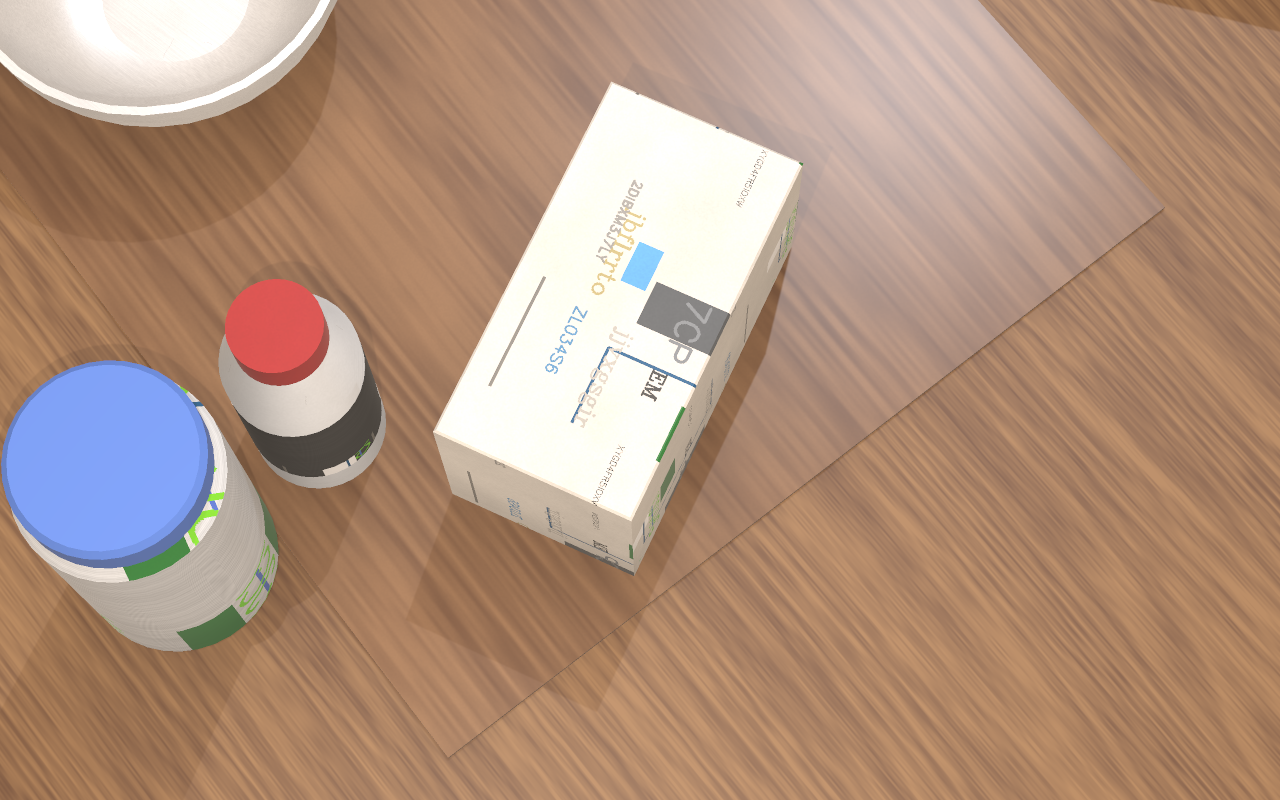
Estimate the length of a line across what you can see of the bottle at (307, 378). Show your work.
True span ≈ 4.3 cm
Endpoints: (238, 414), (363, 351)
Apparent span = sqrt((363 - 238)^2 + (414 - 351)^2) = 140 px
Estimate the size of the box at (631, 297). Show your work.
True span ≈ 14.6 cm
Endpoints: (523, 525), (714, 126)
Apparent span = sqrt((714 - 523)^2 + (525 - 126)^2) = 442 px
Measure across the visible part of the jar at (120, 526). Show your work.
True span ≈ 6.2 cm
Endpoints: (66, 581), (218, 429)
Apparent span = sqrt((218 - 66)^2 + (581 - 429)^2) = 215 px
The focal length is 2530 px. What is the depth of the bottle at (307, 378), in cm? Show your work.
Depth = focal length * true span / apparent span = 2530 * 4.3 / 140 = 77.7 cm
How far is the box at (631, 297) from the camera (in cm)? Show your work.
Depth = focal length * true span / apparent span = 2530 * 14.6 / 442 = 83.6 cm
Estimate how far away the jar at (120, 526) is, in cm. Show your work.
Depth = focal length * true span / apparent span = 2530 * 6.2 / 215 = 73.0 cm
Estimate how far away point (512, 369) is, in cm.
79.1
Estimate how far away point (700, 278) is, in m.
0.799
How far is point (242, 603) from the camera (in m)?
0.821
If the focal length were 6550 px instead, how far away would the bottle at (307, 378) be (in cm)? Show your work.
Depth = focal length * true span / apparent span = 6550 * 4.3 / 140 = 201.2 cm
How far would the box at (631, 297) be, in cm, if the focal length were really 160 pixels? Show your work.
Depth = focal length * true span / apparent span = 160 * 14.6 / 442 = 5.3 cm
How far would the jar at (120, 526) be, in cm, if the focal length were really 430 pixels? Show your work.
Depth = focal length * true span / apparent span = 430 * 6.2 / 215 = 12.4 cm
